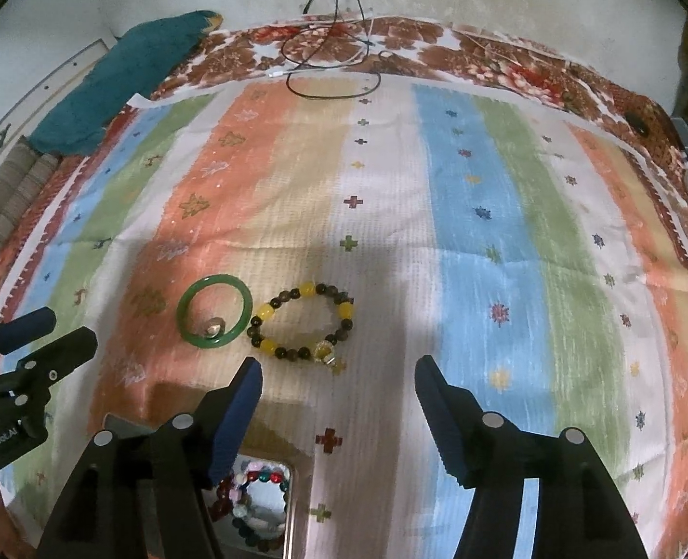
Q1. Can you tell how far the surface at (256,175) is from the camera? Use inches. Reply in plain English.
A1. 13.2 inches or so.

Q2. Can you tell how far the surface at (196,155) is from the camera? Use inches. Reply in plain English.
A2. 14.4 inches or so.

Q3. Can you tell how far the surface at (148,223) is from the camera? Use inches. Reply in plain English.
A3. 11.9 inches or so.

Q4. Can you tell how far the surface at (592,219) is from the camera? Use inches. Reply in plain English.
A4. 11.7 inches or so.

Q5. Can you tell how far the surface at (333,291) is from the camera? Use inches. Reply in plain English.
A5. 9.9 inches or so.

Q6. Can you tell how far the surface at (337,117) is from the camera? Use inches. Reply in plain English.
A6. 15.5 inches or so.

Q7. What's the depth to the surface at (223,316)? Use inches. Reply in plain English.
A7. Depth: 9.7 inches.

Q8. Please give distance of the surface at (223,316) from the surface at (337,117). Use inches. Reply in plain English.
A8. 12.8 inches

